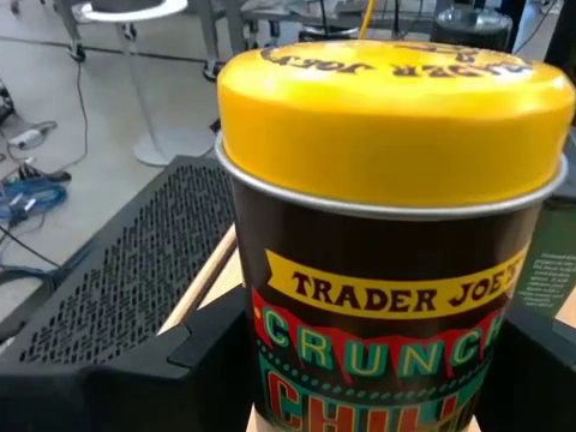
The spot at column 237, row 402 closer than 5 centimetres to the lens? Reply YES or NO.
NO
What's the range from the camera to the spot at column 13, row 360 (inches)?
Approximately 20.6 inches.
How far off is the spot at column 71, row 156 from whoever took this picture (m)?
Estimated at 2.084 metres.
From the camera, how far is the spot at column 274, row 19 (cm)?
233.3 centimetres.
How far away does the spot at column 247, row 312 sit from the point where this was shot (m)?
Somewhere near 0.073 metres.
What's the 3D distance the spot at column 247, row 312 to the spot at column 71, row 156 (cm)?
I get 231.0 centimetres.
